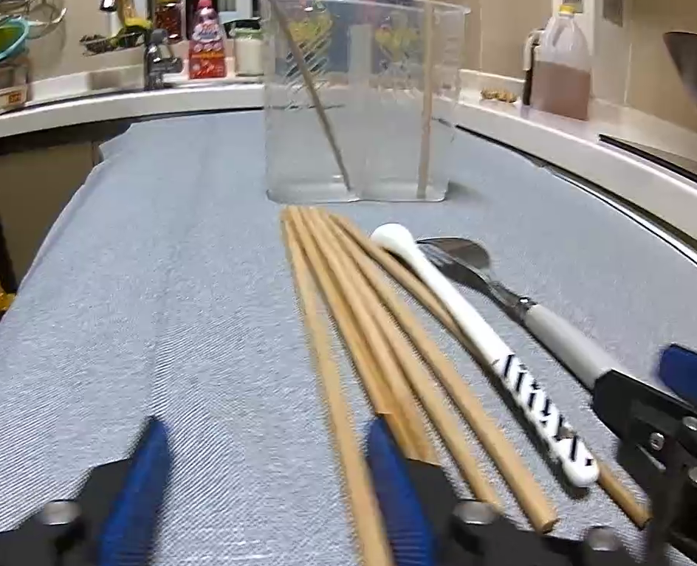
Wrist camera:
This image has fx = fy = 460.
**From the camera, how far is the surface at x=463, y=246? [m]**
0.241

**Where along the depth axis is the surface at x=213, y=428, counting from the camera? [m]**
0.124

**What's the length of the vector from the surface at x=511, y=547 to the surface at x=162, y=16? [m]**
1.382

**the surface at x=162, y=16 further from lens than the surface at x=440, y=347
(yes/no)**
Yes.

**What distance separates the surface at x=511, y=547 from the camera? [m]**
0.068

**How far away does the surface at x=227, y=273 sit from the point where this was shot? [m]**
0.213

